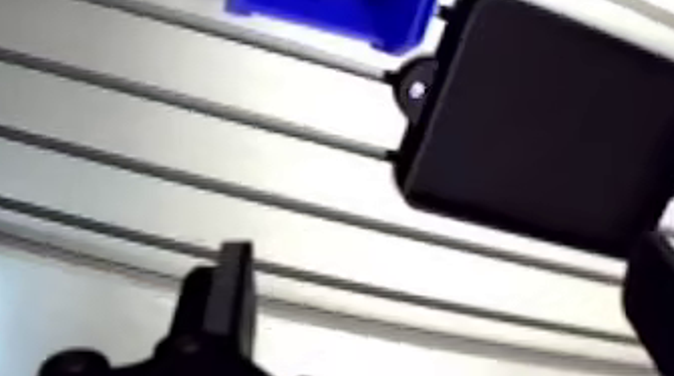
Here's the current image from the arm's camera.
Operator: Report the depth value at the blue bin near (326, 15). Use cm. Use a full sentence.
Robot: From the viewpoint of this photo, the blue bin near (326, 15) is 42.7 cm away.
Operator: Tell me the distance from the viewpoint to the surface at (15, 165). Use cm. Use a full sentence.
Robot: The range from the camera to the surface at (15, 165) is 47.0 cm.
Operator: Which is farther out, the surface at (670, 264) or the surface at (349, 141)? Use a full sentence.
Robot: Seen from the camera, of the surface at (670, 264) and the surface at (349, 141) the further one is the surface at (349, 141).
